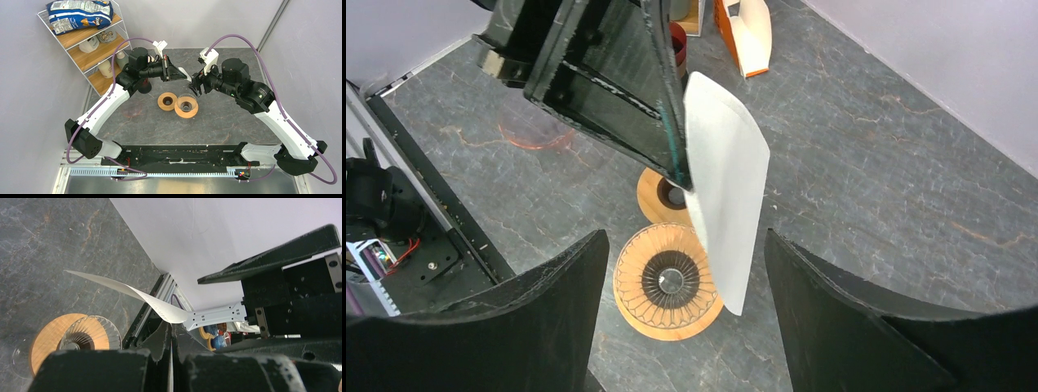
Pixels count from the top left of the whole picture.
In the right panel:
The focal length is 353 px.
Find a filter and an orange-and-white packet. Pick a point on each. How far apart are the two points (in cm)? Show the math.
Filter: pixel (726, 187), depth ≈ 17.9 cm
Orange-and-white packet: pixel (750, 32), depth ≈ 61.8 cm
Gap across the image ≈ 29.7 cm
Depth gap = 61.8 - 17.9 = 43.9 cm
Distance = sqrt(gap across the image^2 + depth gap^2) = sqrt(29.7^2 + 43.9^2) = 53.0 cm
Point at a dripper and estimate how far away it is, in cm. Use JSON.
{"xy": [670, 280], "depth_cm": 37.8}
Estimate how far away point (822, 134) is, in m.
0.59
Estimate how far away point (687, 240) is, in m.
0.38
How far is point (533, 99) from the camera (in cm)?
15.6
